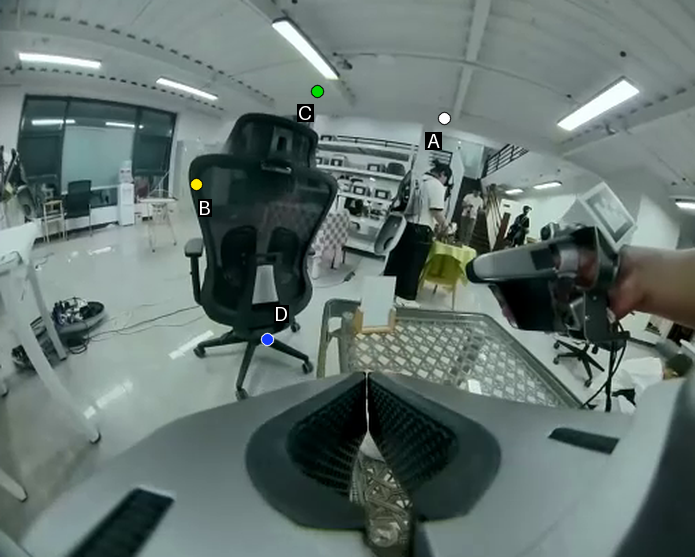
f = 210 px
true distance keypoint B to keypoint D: 34.4 in
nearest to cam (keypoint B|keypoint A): keypoint B
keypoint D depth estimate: 45.0 in
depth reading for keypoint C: 117.9 in
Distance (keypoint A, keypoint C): 93.8 in
